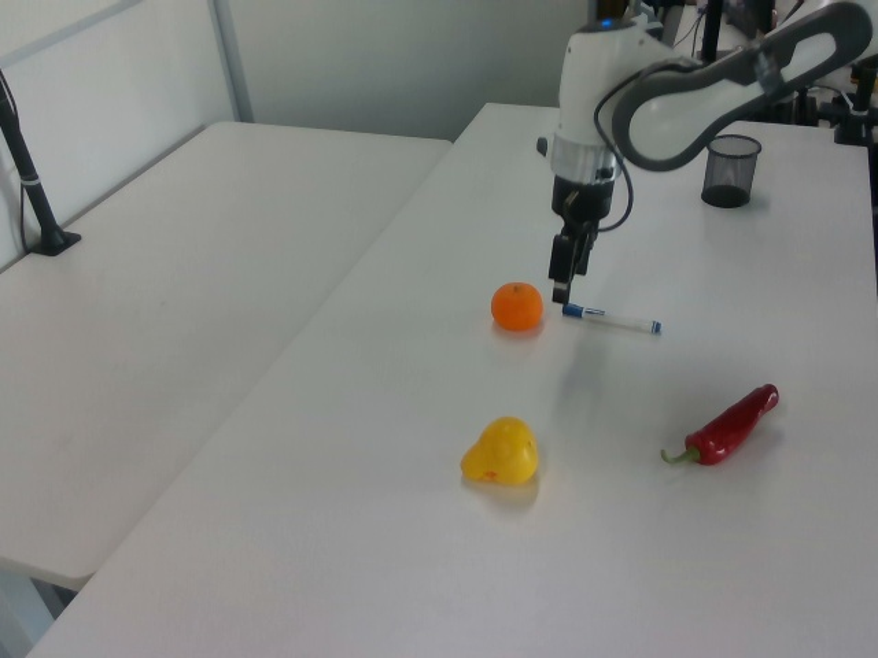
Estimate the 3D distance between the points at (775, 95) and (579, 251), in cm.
30.9
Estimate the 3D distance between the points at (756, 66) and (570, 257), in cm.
30.7
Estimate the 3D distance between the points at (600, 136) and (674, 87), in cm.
13.7
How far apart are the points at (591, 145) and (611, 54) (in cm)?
10.5
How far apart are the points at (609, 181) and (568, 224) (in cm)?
7.3
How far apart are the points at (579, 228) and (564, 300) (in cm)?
9.8
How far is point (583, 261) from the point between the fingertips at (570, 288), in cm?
4.9
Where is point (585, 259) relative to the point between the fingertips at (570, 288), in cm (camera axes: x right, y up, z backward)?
2.4, 4.0, -1.8
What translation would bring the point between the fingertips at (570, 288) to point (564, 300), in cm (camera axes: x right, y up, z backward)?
-1.5, -1.8, 4.8
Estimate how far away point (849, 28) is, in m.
0.788
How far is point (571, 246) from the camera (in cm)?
102.0
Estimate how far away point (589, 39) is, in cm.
92.4
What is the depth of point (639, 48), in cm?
92.8
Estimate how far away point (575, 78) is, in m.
0.948
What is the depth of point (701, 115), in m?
0.844
